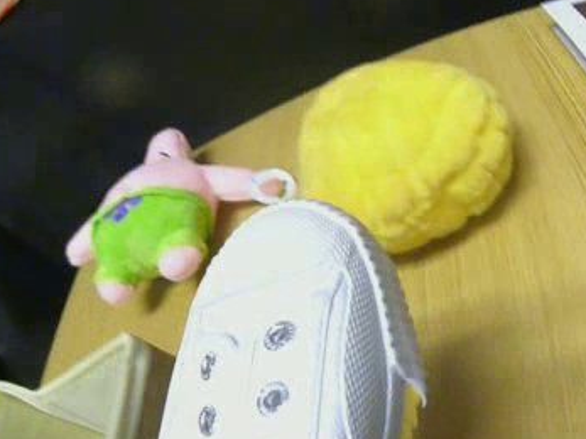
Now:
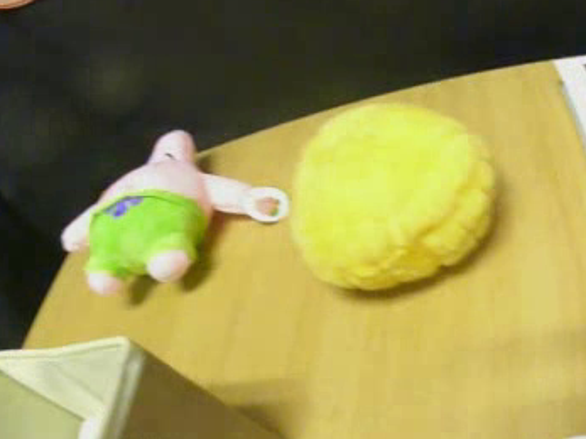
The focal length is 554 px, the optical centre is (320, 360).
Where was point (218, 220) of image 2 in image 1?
[225, 210]
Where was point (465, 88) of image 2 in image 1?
[456, 43]
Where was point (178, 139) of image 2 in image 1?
[170, 137]
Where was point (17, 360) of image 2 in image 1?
[33, 385]
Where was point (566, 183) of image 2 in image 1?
[581, 117]
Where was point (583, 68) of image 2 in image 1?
[571, 7]
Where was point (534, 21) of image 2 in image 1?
out of view
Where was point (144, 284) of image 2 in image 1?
[158, 287]
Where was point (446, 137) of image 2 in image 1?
[450, 82]
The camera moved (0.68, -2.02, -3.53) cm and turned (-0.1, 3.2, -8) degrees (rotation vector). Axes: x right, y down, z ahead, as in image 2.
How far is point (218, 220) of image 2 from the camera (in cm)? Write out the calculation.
Same point in image 1: (225, 210)
Lens distortion: too large to triangulate
Estimated depth ≈ 62.4 cm
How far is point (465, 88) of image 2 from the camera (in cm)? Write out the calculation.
Same point in image 1: (456, 43)
Lens distortion: too large to triangulate
Estimated depth ≈ 54.5 cm
